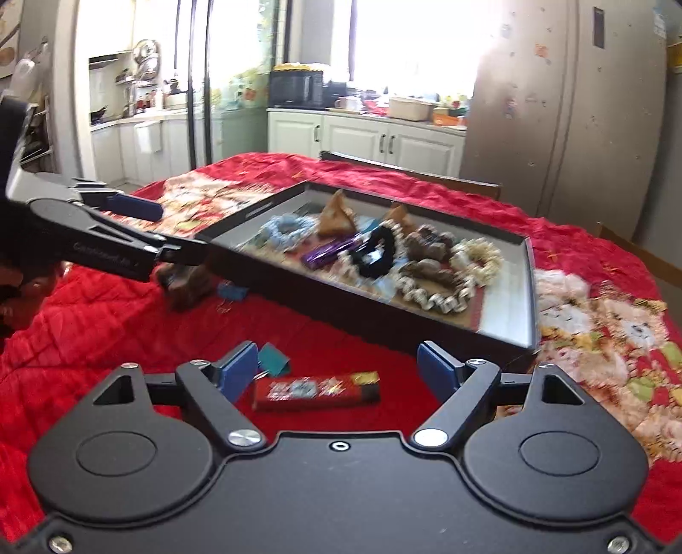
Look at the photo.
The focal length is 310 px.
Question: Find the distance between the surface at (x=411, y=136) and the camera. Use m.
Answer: Approximately 1.664 m.

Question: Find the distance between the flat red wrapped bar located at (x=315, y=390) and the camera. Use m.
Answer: Approximately 0.192 m.

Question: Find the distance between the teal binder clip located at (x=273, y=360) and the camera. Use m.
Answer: Approximately 0.214 m.

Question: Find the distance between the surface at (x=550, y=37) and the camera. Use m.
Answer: Approximately 0.809 m.

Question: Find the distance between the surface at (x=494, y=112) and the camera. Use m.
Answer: Approximately 1.101 m.

